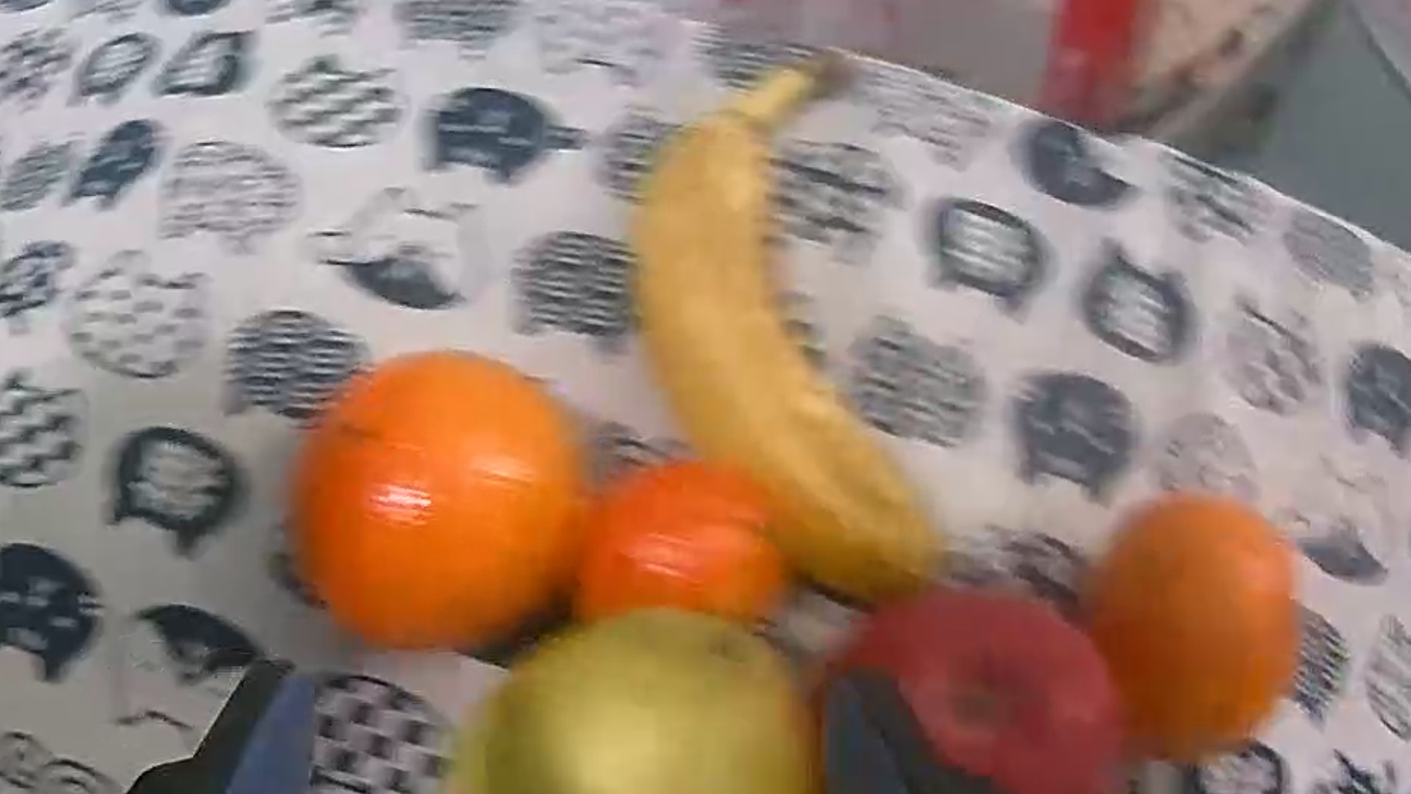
Operator: If the image were spun half a turn in its own plane, would the red apple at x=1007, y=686 lie to the right or left of the orange at x=441, y=501?
Robot: left
Operator: To close the gap between the orange at x=441, y=501 and the red apple by moving only the orange at x=441, y=501, which way should the arm slide it in the image, right or left?
Robot: right
Operator: If y increases upward from the bottom of the image, is the y of the orange at x=441, y=501 minus the y of the red apple positive or negative?
Robot: positive
Operator: In OpenGL-style texture coordinates with v = 0 at the bottom of the image, which has the smaller v, the orange at x=441, y=501 or the red apple?
Robot: the red apple
